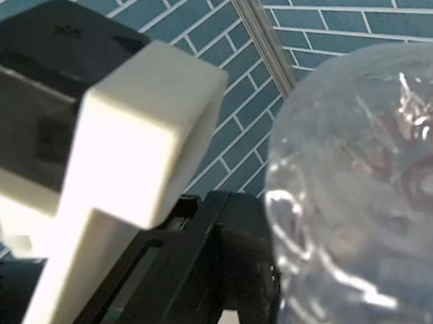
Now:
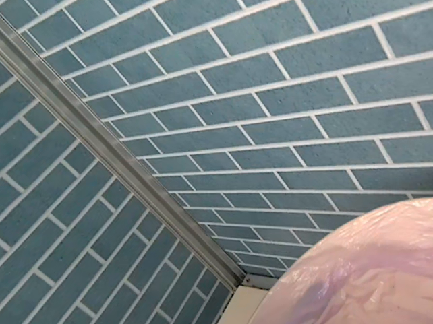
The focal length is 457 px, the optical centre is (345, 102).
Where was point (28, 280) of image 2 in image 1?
hidden
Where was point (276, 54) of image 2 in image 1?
out of view
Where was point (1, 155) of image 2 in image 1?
out of view
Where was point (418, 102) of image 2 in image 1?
out of view
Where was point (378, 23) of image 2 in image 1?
out of view
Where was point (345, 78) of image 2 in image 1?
out of view
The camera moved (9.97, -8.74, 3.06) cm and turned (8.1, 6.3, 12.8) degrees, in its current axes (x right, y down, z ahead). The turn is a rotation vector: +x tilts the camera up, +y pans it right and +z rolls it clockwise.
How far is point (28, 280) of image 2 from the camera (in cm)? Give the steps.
Match in image 1: hidden, so can't triangulate
Estimated depth ~ 65.7 cm
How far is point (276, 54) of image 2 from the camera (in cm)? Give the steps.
Match in image 1: out of view, so can't triangulate
Estimated depth ~ 45.4 cm
